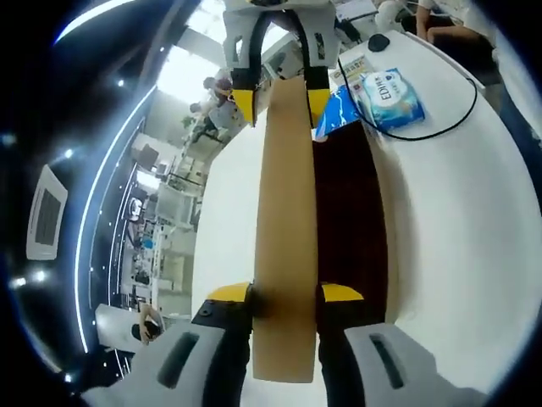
**Question:** I want to know how far the spot at (304, 190) is from the camera. Measure in inches. Reply in plain English.
**Answer:** 4.8 in, roughly.

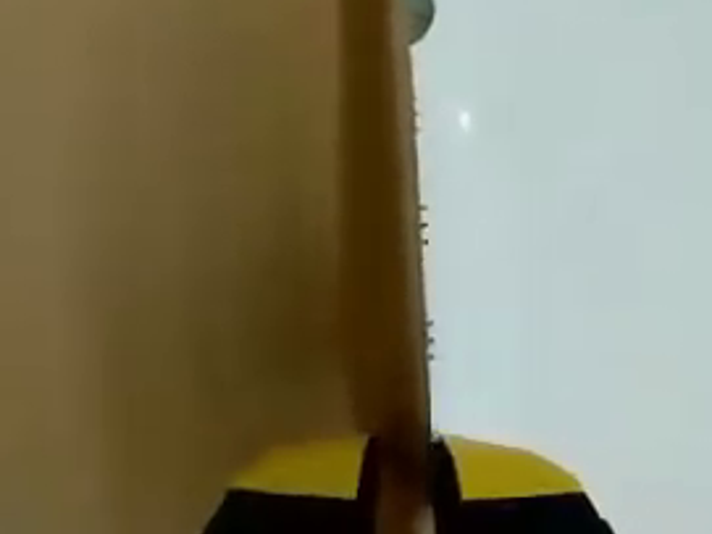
**Question:** I want to know how far the spot at (206, 269) is from the camera. Measure in inches. Reply in plain English.
**Answer:** 5.6 in, roughly.

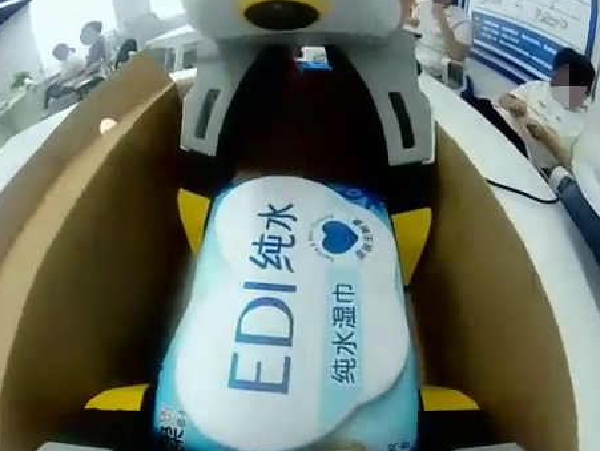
**Question:** I want to know how far the spot at (433, 333) is from the camera. Measure in inches. Reply in plain English.
**Answer:** 4.8 in, roughly.

